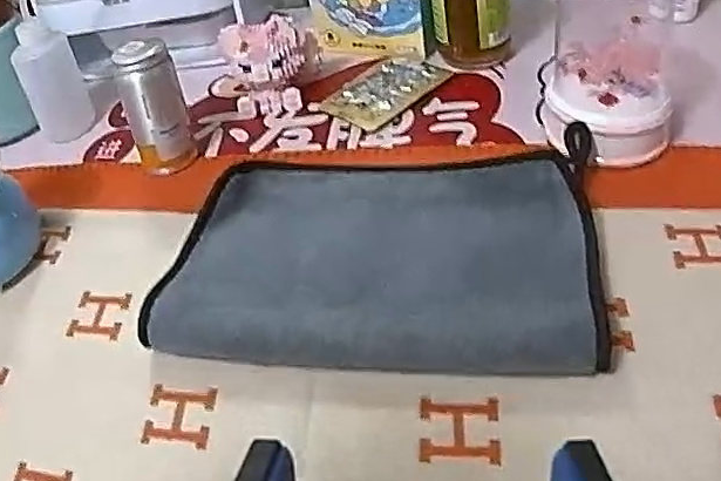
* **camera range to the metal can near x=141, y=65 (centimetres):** 53
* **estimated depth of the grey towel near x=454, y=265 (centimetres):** 47
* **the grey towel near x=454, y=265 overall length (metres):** 0.29
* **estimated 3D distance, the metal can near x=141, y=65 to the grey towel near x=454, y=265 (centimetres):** 30
